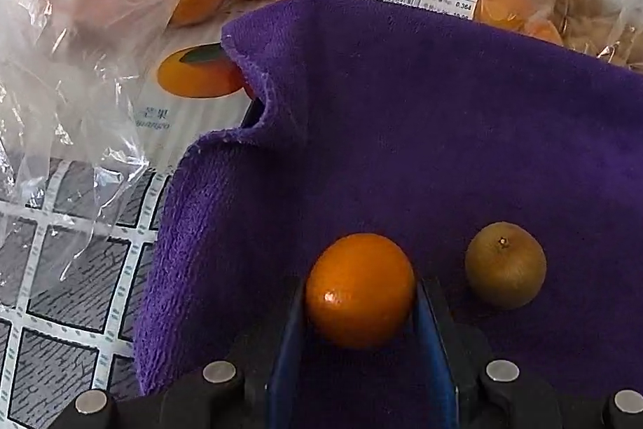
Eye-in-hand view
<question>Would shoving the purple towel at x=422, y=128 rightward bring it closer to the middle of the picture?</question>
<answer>No</answer>
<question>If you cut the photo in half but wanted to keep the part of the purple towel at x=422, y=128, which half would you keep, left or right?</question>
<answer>Right</answer>
